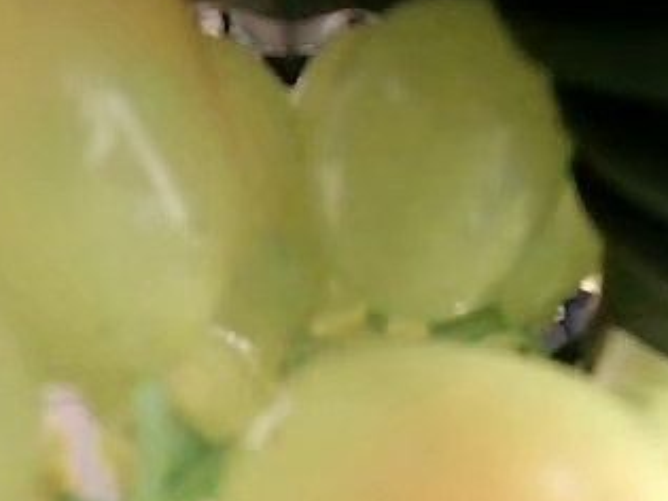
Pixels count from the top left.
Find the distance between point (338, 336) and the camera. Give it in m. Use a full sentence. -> Measured from the camera, point (338, 336) is 0.074 meters away.
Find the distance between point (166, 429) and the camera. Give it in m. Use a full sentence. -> Measured from the camera, point (166, 429) is 0.063 meters away.
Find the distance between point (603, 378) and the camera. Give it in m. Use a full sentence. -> Measured from the camera, point (603, 378) is 0.073 meters away.
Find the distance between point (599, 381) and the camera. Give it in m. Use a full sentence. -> Measured from the camera, point (599, 381) is 0.072 meters away.
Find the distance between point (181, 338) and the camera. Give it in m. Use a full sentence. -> Measured from the camera, point (181, 338) is 0.061 meters away.
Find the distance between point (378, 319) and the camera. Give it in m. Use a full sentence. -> Measured from the camera, point (378, 319) is 0.073 meters away.
